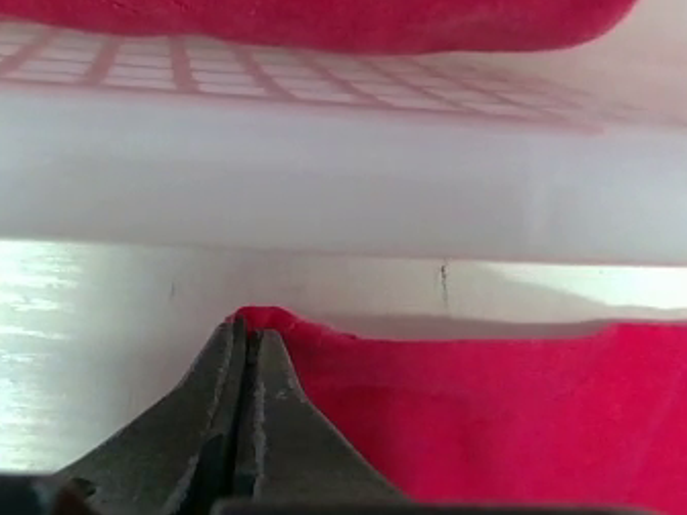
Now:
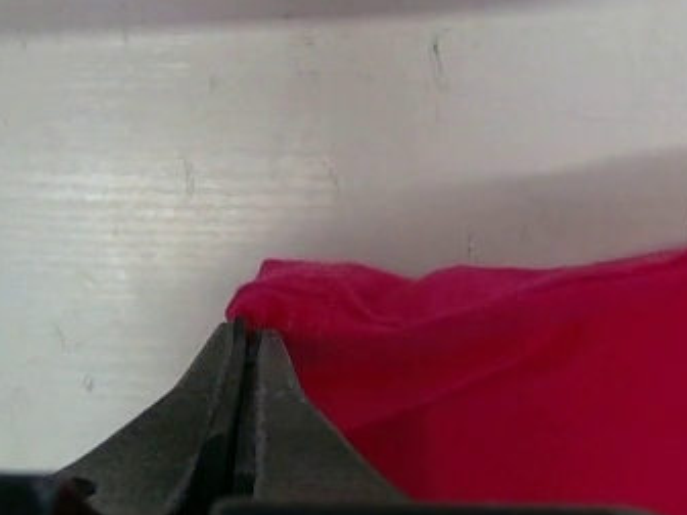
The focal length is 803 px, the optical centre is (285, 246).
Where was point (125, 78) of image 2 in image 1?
[61, 272]
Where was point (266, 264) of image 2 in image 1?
hidden
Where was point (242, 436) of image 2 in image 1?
on the gripper
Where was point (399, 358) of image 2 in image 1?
out of view
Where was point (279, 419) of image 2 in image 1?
on the gripper
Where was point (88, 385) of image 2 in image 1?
out of view
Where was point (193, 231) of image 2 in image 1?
hidden
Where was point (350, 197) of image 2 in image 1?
hidden
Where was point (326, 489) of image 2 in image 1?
on the gripper
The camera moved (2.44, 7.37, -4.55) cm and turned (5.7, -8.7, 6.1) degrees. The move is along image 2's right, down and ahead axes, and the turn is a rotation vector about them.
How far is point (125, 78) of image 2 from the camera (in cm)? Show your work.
In image 1: (61, 272)
Lens distortion: small
Without the rotation = (61, 272) rotated by (-5.7, 8.7, -6.1) degrees = (195, 367)
Shift in y = 367 − 78 = 289 px
Pixels from centre = 367 − 246 = 121 px
Depth = (focal length × move down − pixels from centre × move ahead) / shift = (803 × 7.37 − 121 × (-4.55)) / 289 = (5918.11 − (-550.55)) / 289 = 6468.66 / 289 = 22.4 cm
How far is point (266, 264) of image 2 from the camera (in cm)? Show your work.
In image 1: hidden, so can't triangulate
Depth by eye ≈ 22.1 cm
